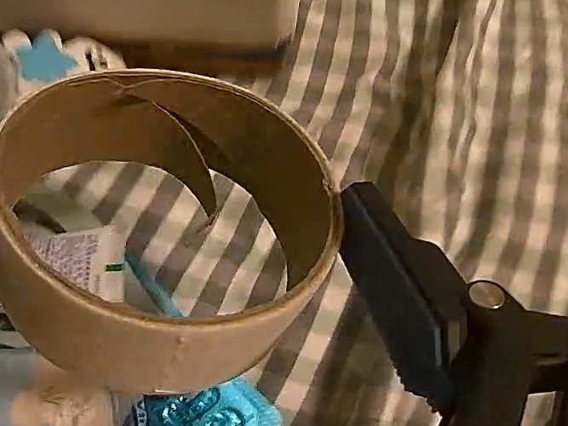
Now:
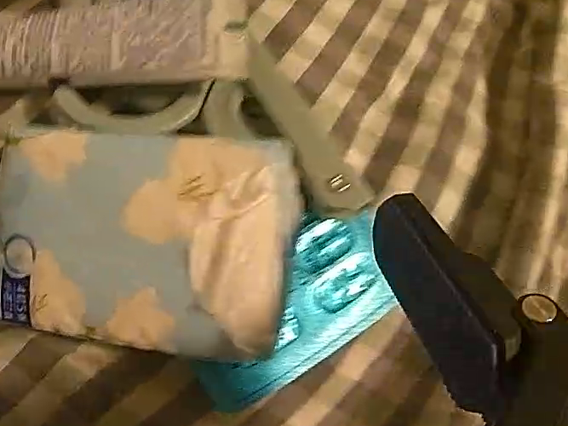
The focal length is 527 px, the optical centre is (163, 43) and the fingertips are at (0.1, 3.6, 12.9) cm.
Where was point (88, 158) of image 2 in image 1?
out of view
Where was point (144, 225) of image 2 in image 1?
[24, 419]
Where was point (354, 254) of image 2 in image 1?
[222, 403]
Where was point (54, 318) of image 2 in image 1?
out of view
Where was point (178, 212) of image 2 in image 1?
[43, 410]
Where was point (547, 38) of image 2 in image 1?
[424, 149]
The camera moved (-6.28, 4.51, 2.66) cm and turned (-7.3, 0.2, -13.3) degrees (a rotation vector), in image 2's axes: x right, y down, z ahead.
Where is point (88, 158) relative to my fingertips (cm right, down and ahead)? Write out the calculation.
In image 1: out of view, so can't triangulate
Depth ≈ 12.4 cm
Right of the camera = (x − centre x) × depth ÷ focal length = (88 − 163) × 12.4 ÷ 527 = -1.8 cm
Down from the camera = (y − centre y) × depth ÷ focal length = (158 − 43) × 12.4 ÷ 527 = 2.7 cm
From the fingertips = (right, down, depth) − fingertips = (-1.8, 2.7, 12.4) − (0.1, 3.6, 12.9) = (-1.9, -0.9, -0.5) cm
Would closing now pinch that exact spot? yes
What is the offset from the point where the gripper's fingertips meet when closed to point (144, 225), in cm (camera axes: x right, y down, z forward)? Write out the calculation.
In image 1: (24, 419)
Lens distortion: too large to triangulate
Depth ≈ 11.3 cm
Right of the camera ≈ -0.4 cm
Down from the camera ≈ 4.1 cm
From the fingertips = (right, down, depth) − fingertips = (-0.4, 4.1, 11.3) − (0.1, 3.6, 12.9) = (-0.5, 0.5, -1.6) cm
Would closing now pinch that exact spot? yes
